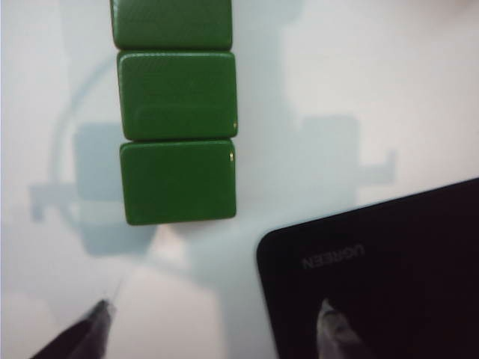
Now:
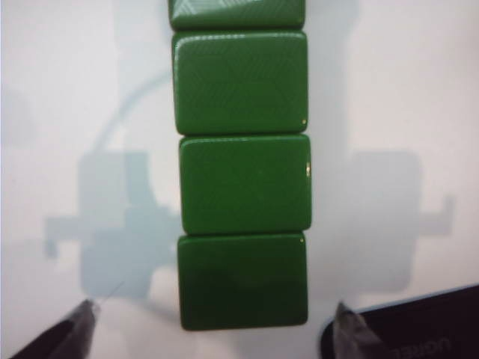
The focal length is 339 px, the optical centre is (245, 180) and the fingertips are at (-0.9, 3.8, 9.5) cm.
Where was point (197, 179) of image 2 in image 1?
[134, 89]
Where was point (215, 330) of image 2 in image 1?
[156, 222]
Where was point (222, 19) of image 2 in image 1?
out of view
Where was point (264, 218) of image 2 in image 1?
[196, 126]
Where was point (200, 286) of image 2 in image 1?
[141, 184]
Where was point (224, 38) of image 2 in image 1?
out of view
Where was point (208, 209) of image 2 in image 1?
[146, 116]
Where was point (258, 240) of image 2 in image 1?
[192, 145]
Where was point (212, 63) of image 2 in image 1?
out of view
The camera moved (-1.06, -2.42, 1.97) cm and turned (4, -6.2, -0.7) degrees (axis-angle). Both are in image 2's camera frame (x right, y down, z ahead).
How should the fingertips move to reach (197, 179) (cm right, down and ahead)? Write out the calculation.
Same point in image 1: (134, 89)
Lens distortion: small
Without the rotation = (134, 89) rotated by (-4, 6.2, 0.7) degrees = (176, 115)
Parallax in y = 115 - 179 = -64 px
Pixels from centre = 115 - 180 = -65 px
Depth = (focal length · move down - pixels from centre · move ahead) / parallax = (339 · (-2.42) - (-65) · 1.97) / (-64) = (-820.38 - (-128.05)) / (-64) = -692.33 / (-64) = 10.8 cm
Right of the camera = (x - centre x) · depth / focal length = (197 - 245) · 10.8 / 339 = -1.5 cm
Down from the camera = (y - centre y) · depth / focal length = (179 - 180) · 10.8 / 339 = 0.0 cm
From the fingertips = (right, down, depth) - fingertips = (-1.5, 0.0, 10.8) - (-0.9, 3.8, 9.5) = (-0.6, -3.8, 1.3) cm
Between the fingers? no
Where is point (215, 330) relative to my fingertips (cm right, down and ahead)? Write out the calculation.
Same point in image 1: (156, 222)
Lens distortion: small
Without the rotation = (156, 222) rotated by (-4, 6.2, 0.7) degrees = (193, 244)
Parallax in y = 244 - 330 = -86 px
Pixels from centre = 244 - 180 = 64 px
Depth = (focal length · move down - pixels from centre · move ahead) / parallax = (339 · (-2.42) - 64 · 1.97) / (-86) = (-820.38 - 126.08) / (-86) = -946.46 / (-86) = 11.0 cm
Right of the camera = (x - centre x) · depth / focal length = (215 - 245) · 11.0 / 339 = -1.0 cm
Down from the camera = (y - centre y) · depth / focal length = (330 - 180) · 11.0 / 339 = 4.9 cm
From the fingertips = (right, down, depth) - fingertips = (-1.0, 4.9, 11.0) - (-0.9, 3.8, 9.5) = (-0.1, 1.1, 1.5) cm
Between the fingers? maybe
